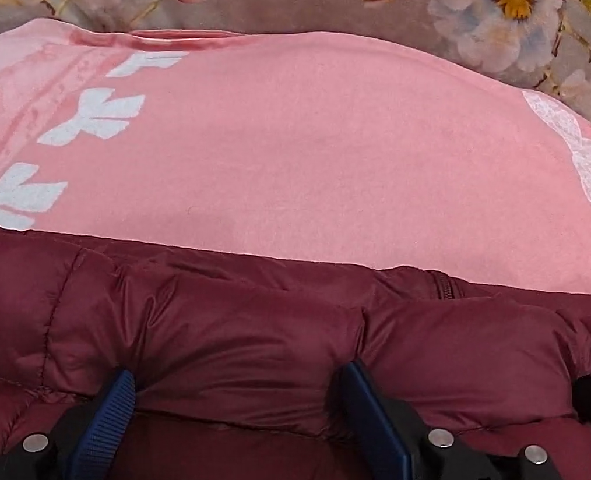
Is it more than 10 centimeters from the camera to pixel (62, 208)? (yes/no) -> Yes
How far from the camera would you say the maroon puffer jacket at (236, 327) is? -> 10.5 centimeters
